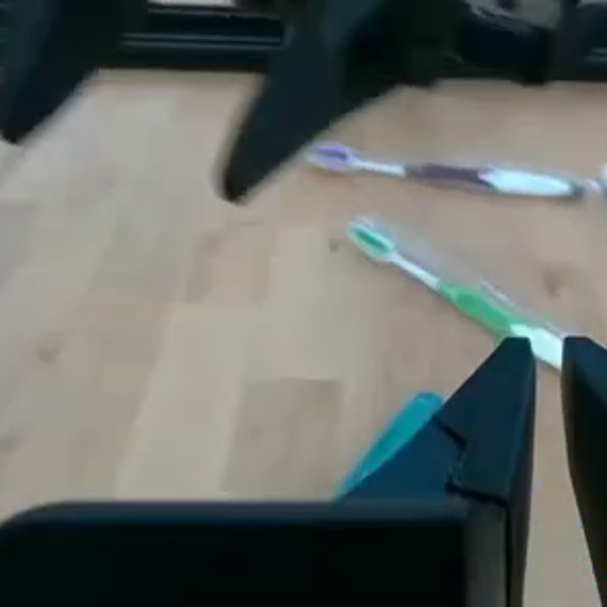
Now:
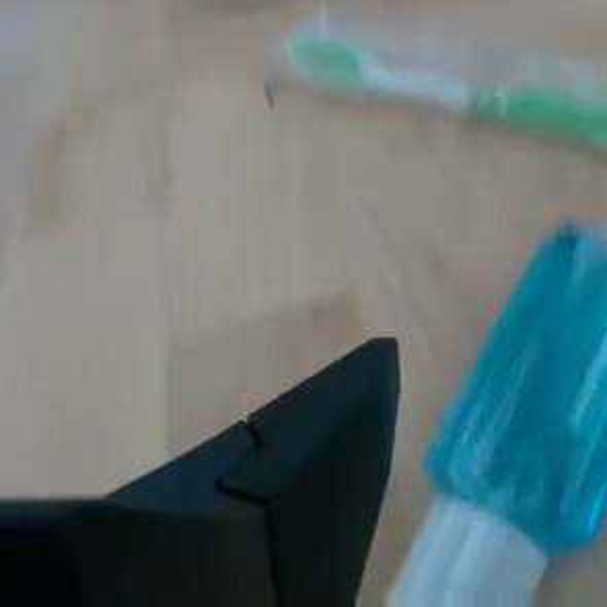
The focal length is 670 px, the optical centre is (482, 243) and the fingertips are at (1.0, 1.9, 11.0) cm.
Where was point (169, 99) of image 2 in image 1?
[276, 236]
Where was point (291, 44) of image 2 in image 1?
[352, 225]
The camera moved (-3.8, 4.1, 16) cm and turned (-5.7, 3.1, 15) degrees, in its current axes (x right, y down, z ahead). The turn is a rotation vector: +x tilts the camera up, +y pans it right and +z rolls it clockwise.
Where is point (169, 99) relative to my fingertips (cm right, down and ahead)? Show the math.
Same point in image 1: (276, 236)
Lens distortion: small
Corrected for the turn = (276, 236) rotated by (5.7, -3.1, -15) degrees = (232, 229)
Shift in y = 229 − 99 = 130 px
Pixels from centre = 229 − 243 = -14 px
Depth = (focal length × move down − pixels from centre × move ahead) ÷ shift = (670 × 4.1 − (-14) × 16) ÷ 130 = (2747 − (-224)) ÷ 130 = 2971 ÷ 130 = 22.9 cm
Right of the camera = (x − centre x) × depth ÷ focal length = (169 − 482) × 22.9 ÷ 670 = -10.7 cm
Down from the camera = (y − centre y) × depth ÷ focal length = (99 − 243) × 22.9 ÷ 670 = -4.9 cm
Offset = (right, down, depth) − fingertips = (-10.7, -4.9, 22.9) − (1.0, 1.9, 11.0) = (-11.7, -6.8, 11.9) cm
If I closed now, would that point be between the fingertips? no
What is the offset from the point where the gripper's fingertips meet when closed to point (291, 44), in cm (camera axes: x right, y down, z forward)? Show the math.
Same point in image 1: (352, 225)
Lens distortion: small
Corrected for the turn = (352, 225) rotated by (5.7, -3.1, -15) degrees = (305, 198)
Shift in y = 198 − 44 = 154 px
Pixels from centre = 198 − 243 = -45 px
Depth = (focal length × move down − pixels from centre × move ahead) ÷ shift = (670 × 4.1 − (-45) × 16) ÷ 154 = (2747 − (-720)) ÷ 154 = 3467 ÷ 154 = 22.5 cm
Right of the camera = (x − centre x) × depth ÷ focal length = (291 − 482) × 22.5 ÷ 670 = -6.4 cm
Down from the camera = (y − centre y) × depth ÷ focal length = (44 − 243) × 22.5 ÷ 670 = -6.7 cm
Offset = (right, down, depth) − fingertips = (-6.4, -6.7, 22.5) − (1.0, 1.9, 11.0) = (-7.4, -8.6, 11.5) cm
If I closed now, would that point be between the fingertips? no
